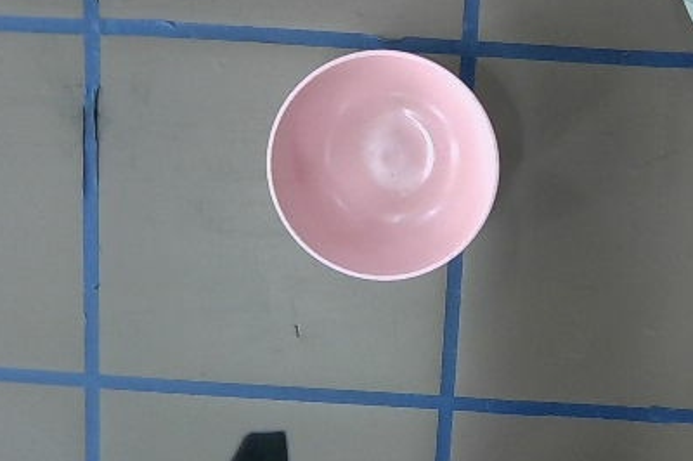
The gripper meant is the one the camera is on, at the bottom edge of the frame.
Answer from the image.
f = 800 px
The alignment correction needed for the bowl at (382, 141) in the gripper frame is 6.6 cm to the left and 3.2 cm up.
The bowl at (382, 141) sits 36.1 cm from the gripper's fingertips.
